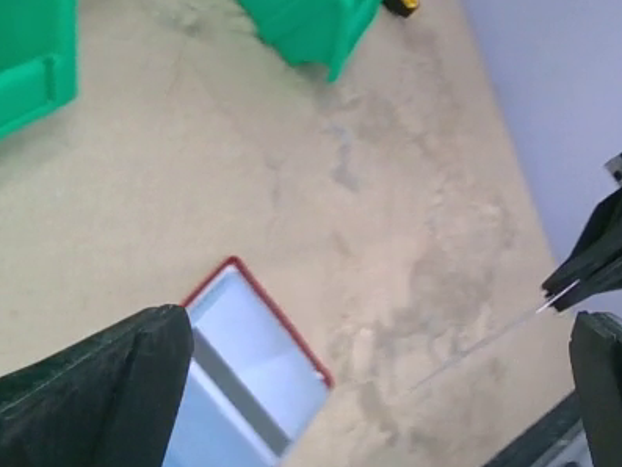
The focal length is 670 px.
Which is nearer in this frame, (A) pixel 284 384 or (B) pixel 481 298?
(A) pixel 284 384

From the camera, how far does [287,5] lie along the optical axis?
0.475 metres

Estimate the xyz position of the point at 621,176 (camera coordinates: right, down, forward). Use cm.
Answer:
(17.5, -3.2, 35.8)

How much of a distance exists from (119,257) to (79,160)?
0.174 ft

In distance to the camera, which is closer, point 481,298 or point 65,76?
point 65,76

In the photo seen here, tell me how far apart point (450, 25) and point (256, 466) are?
58.4cm

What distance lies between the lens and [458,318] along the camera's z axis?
0.572 metres

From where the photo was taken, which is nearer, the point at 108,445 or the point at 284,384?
the point at 108,445

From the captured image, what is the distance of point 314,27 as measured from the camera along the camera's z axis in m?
0.478

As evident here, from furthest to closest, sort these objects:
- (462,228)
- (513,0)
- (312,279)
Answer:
(513,0) > (462,228) > (312,279)

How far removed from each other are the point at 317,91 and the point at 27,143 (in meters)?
0.245

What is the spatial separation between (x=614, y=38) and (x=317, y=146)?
45.8 centimetres

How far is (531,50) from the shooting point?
32.23 inches

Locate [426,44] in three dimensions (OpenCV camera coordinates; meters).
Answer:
(0.126, -0.204, 0.712)

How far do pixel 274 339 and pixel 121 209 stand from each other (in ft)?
0.363

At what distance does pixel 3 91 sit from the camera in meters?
0.289

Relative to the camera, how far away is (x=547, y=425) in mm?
629

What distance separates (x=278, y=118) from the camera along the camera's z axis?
19.05 inches

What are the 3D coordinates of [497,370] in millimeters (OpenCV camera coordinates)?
(169, 124, 596)

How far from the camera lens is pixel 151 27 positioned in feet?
1.395

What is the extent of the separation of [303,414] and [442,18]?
1.762 feet

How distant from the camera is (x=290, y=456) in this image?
39.4cm

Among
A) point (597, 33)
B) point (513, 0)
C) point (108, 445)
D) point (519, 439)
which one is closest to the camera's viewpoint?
point (108, 445)
